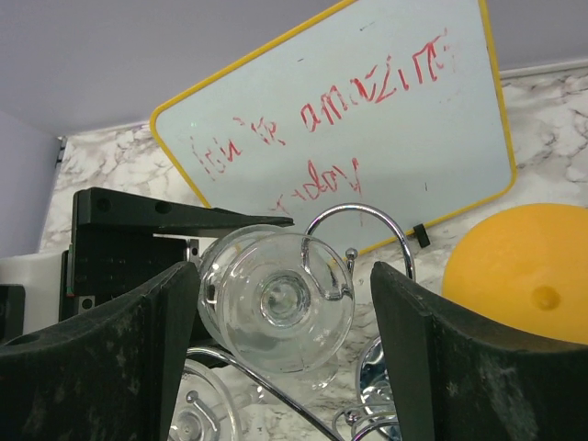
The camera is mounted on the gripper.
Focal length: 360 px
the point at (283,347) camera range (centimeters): 17.0
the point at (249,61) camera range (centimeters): 34.9
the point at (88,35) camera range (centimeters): 50.2
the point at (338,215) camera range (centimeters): 44.8
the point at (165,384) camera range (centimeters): 11.1
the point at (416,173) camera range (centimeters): 42.2
